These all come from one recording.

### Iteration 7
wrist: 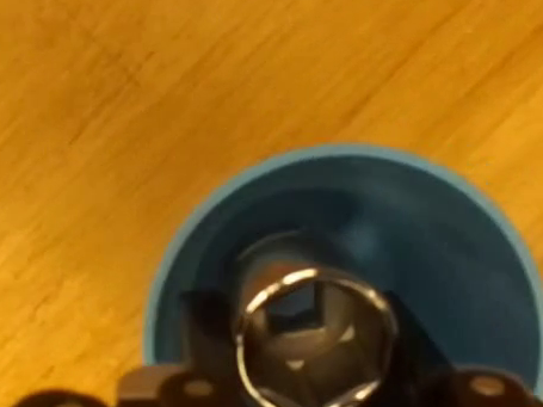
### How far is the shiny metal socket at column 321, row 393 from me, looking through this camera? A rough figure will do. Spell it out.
seventeen centimetres

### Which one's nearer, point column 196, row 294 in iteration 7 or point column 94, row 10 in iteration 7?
point column 196, row 294 in iteration 7


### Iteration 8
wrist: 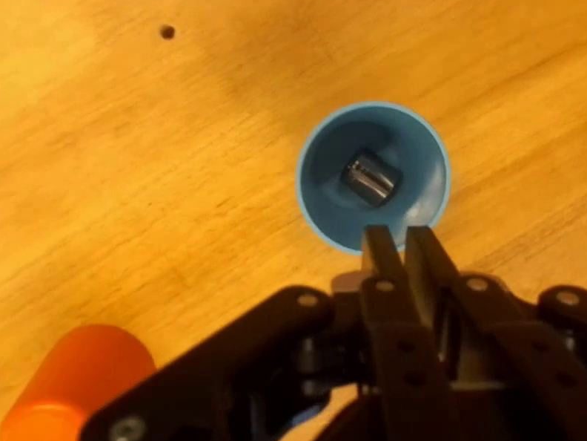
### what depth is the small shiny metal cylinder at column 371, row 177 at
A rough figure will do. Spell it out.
thirty-two centimetres

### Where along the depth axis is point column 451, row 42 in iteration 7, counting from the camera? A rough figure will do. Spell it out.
twenty-five centimetres

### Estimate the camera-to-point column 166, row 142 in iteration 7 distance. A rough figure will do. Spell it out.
twenty-five centimetres

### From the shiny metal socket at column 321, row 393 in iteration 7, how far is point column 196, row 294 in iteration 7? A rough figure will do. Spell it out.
three centimetres

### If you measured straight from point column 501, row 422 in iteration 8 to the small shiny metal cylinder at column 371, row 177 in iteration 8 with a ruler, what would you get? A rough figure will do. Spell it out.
twenty-four centimetres

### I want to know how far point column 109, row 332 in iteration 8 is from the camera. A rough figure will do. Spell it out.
thirty-seven centimetres

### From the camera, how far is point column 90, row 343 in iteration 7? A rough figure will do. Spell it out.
twenty-four centimetres

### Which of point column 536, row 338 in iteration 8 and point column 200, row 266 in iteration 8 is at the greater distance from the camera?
point column 200, row 266 in iteration 8

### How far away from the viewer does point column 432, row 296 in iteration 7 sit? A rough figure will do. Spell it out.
twenty-one centimetres

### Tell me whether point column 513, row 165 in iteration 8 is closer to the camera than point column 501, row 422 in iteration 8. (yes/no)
no

